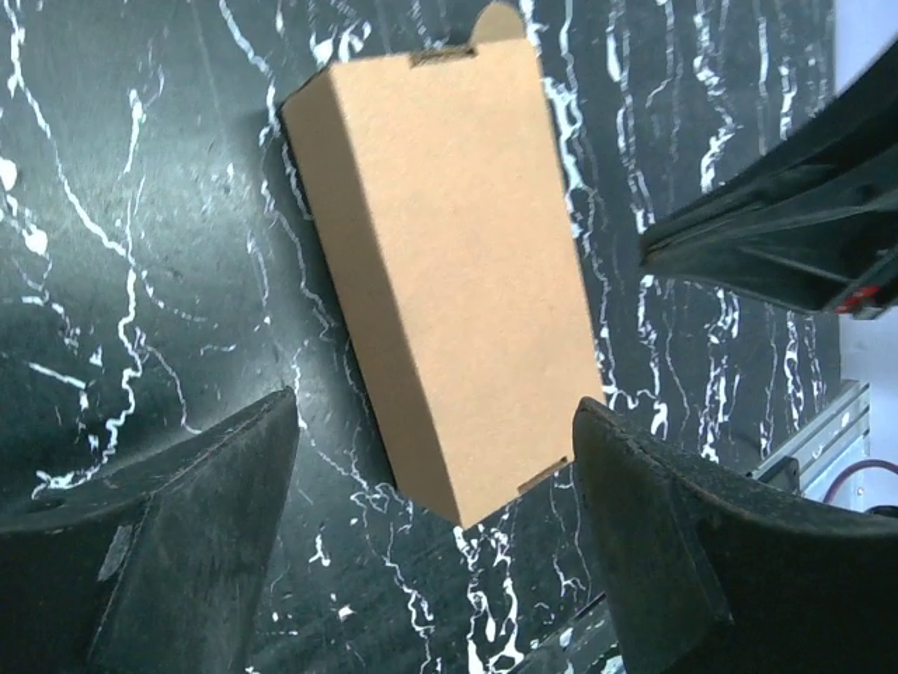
Prompt: how wide the box is?
Response: 4.0 inches

Prompt: What's the physical length of the box?
Response: 7.0 inches

Prompt: How far away does the box sit from the point where this was shot?
Response: 7.8 inches

